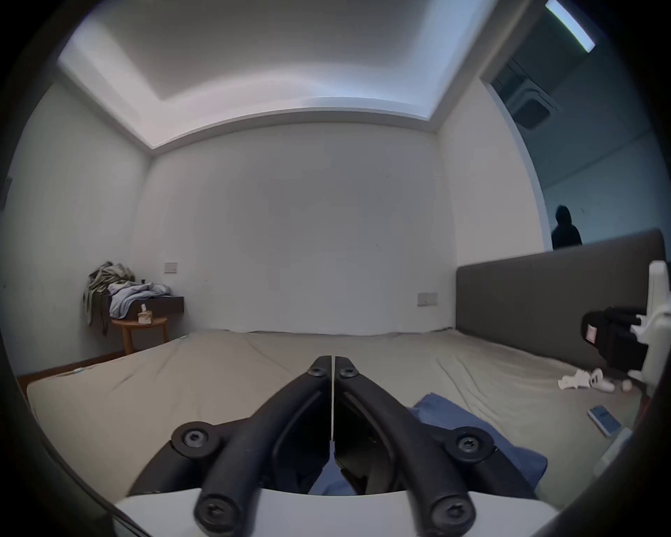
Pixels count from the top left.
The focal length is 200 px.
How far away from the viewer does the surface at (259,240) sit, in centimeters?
143.5 centimeters.
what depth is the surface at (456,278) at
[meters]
1.378 meters.
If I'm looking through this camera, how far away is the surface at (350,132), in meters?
1.521 meters.
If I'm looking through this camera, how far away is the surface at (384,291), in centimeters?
142.5 centimeters.
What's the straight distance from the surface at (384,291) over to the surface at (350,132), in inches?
56.1 inches.
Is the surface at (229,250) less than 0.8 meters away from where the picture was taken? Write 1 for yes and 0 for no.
0
